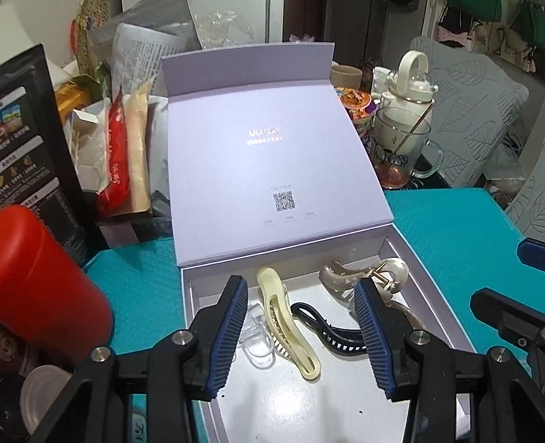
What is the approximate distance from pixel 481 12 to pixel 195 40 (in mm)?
1763

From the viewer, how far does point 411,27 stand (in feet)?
4.763

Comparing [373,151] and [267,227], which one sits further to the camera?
[373,151]

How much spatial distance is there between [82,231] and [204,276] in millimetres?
165

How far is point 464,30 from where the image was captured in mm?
1163

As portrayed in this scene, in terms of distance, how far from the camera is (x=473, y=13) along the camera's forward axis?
3.365ft

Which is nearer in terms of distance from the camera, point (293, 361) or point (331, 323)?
point (293, 361)

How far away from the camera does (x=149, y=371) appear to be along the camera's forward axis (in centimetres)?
6.5

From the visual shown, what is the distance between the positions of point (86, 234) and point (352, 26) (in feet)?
10.806

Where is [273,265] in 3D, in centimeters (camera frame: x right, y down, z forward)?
(0.1, 4.2, 27.4)

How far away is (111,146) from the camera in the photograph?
279 millimetres

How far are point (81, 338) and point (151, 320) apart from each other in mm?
80

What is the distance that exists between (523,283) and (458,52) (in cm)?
68.5

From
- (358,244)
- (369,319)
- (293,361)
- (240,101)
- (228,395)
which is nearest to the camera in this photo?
(369,319)

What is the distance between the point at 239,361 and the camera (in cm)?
23.9

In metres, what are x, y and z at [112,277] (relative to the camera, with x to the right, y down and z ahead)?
(-0.190, 0.067, 0.294)

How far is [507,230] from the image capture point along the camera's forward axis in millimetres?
325

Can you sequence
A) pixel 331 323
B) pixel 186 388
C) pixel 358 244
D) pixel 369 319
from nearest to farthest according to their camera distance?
pixel 186 388 < pixel 369 319 < pixel 331 323 < pixel 358 244

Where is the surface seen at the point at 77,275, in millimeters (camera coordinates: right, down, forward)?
(-186, 52, 221)

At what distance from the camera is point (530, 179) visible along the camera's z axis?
0.365m

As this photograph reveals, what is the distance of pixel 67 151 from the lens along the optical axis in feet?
0.764

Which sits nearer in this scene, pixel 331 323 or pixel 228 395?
pixel 228 395

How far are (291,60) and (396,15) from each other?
209.0 centimetres
